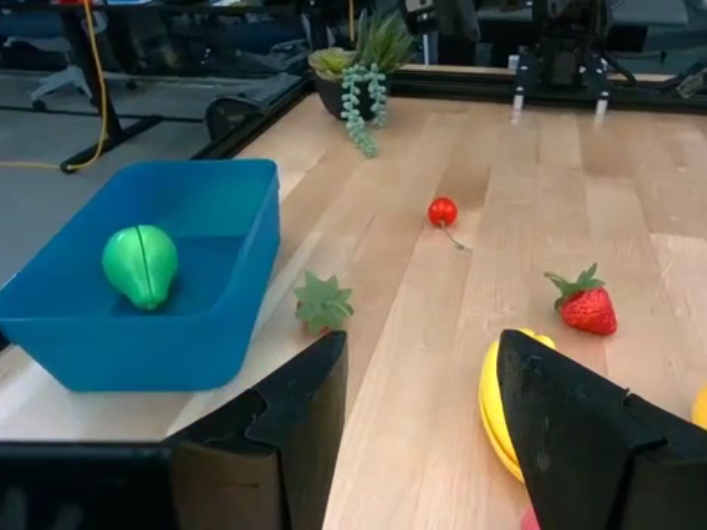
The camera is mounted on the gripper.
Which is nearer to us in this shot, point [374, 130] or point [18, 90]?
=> point [374, 130]
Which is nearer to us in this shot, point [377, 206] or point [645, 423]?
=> point [645, 423]
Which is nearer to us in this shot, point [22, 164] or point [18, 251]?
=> point [18, 251]
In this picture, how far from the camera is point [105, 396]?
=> 28.8 cm
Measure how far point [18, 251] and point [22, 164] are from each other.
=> 94.2 cm
